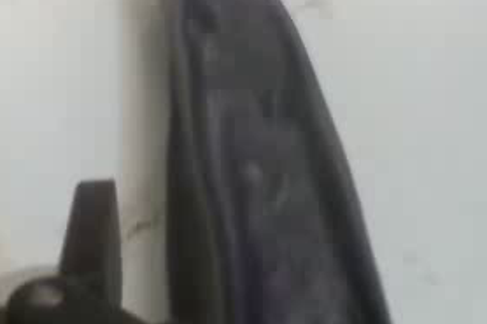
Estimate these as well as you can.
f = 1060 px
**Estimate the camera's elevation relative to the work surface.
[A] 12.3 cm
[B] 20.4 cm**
B

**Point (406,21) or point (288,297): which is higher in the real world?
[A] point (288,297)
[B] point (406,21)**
A

